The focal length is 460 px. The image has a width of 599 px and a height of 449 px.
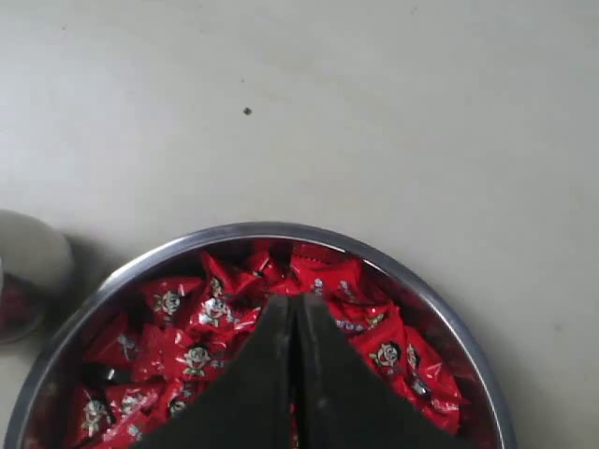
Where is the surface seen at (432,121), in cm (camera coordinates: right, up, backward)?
(8.0, 4.9, -27.3)

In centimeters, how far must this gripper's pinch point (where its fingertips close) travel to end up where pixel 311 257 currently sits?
12.0

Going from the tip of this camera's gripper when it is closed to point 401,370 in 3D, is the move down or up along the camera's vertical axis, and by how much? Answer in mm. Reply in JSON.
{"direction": "down", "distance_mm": 52}

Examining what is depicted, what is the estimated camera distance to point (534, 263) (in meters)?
0.258

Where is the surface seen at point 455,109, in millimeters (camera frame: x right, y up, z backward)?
(93, 56, -274)

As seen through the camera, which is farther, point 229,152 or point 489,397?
point 229,152

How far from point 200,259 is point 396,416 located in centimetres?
17.7

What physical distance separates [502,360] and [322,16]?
22.4 cm

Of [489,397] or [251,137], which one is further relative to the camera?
[251,137]

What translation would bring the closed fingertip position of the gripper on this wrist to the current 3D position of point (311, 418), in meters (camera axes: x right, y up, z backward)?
(0.002, 0.001, 0.053)

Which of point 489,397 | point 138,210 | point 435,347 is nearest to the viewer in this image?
point 489,397

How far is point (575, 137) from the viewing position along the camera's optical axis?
27.0 centimetres

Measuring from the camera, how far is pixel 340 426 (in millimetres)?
63

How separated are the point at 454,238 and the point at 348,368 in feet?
0.645

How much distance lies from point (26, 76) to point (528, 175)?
301 mm

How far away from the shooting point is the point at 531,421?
0.801ft

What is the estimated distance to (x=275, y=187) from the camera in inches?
10.51

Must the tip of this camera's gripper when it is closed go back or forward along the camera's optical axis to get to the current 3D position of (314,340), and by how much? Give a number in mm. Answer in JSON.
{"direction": "back", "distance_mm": 29}

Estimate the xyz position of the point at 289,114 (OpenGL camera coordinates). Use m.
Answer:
(-0.005, 0.053, -0.274)

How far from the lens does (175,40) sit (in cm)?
28.3

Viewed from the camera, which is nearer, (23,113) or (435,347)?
(435,347)

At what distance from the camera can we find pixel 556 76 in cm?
27.6

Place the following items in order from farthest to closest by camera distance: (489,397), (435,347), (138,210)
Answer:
(138,210) > (435,347) > (489,397)

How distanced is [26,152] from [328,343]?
25.1 centimetres

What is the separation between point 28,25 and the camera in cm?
28.5

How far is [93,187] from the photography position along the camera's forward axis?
0.267 meters

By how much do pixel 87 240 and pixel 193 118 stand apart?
92 millimetres
